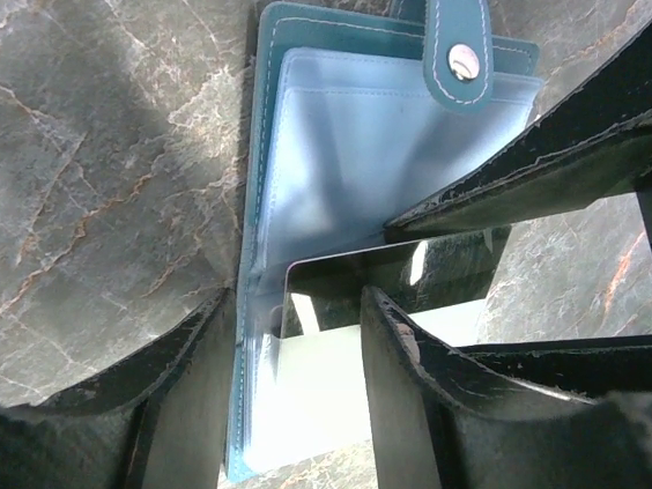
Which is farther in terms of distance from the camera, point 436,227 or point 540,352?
point 436,227

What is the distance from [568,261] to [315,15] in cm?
18.2

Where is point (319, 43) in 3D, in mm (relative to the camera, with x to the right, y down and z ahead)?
(-2, -52, 129)

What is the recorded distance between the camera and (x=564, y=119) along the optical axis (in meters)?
0.118

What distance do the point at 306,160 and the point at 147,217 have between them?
4.6 centimetres

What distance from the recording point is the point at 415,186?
0.163 metres

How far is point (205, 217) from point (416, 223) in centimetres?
6.3

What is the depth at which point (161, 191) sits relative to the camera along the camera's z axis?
0.423 ft

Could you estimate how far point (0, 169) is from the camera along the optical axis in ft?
0.354

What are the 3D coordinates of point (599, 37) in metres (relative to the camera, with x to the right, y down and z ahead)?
(0.104, -0.079, 0.193)

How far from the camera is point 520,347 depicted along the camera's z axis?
0.128 m

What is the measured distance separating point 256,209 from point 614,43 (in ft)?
0.529

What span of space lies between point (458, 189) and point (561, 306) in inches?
6.02

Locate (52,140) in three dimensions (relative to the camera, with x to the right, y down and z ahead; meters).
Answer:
(-0.063, -0.024, 0.111)

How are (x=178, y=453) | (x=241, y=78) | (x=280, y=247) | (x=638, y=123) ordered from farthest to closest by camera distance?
1. (x=280, y=247)
2. (x=241, y=78)
3. (x=638, y=123)
4. (x=178, y=453)

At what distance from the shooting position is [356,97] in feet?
0.455

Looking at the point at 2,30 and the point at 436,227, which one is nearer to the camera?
the point at 2,30

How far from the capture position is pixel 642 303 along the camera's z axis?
0.308 metres

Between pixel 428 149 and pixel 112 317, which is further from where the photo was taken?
pixel 428 149

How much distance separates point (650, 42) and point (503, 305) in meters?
0.149

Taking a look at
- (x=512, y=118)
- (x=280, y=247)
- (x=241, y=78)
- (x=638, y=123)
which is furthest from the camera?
(x=512, y=118)

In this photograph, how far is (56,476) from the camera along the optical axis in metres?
0.047

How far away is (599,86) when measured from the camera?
0.365 ft
